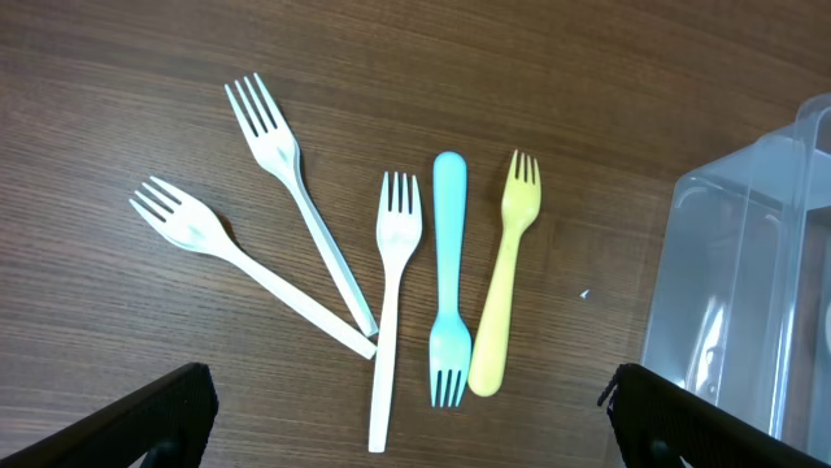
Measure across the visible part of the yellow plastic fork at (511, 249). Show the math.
True size ≈ 15.9 cm
Opposite edges: (482, 396), (530, 156)
Size in the image = √((530 - 482)² + (396 - 156)²) = 245 px
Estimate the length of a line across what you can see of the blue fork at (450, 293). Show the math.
True size ≈ 15.7 cm
Opposite edges: (450, 152), (450, 406)
Size in the image = 406 - 152 = 254 px
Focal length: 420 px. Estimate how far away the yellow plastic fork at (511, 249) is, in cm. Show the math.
Distance = focal length × true size / size in the image = 420 × 15.9 / 245 = 27.3 cm
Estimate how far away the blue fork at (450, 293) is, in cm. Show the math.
Distance = focal length × true size / size in the image = 420 × 15.7 / 254 = 26.0 cm
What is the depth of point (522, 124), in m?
0.295
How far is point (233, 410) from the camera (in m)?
0.234
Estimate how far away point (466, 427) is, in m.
0.253
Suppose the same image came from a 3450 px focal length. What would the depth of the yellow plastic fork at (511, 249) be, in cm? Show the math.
Distance = focal length × true size / size in the image = 3450 × 15.9 / 245 = 223.9 cm
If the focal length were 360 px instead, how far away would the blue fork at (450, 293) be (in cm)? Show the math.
Distance = focal length × true size / size in the image = 360 × 15.7 / 254 = 22.3 cm
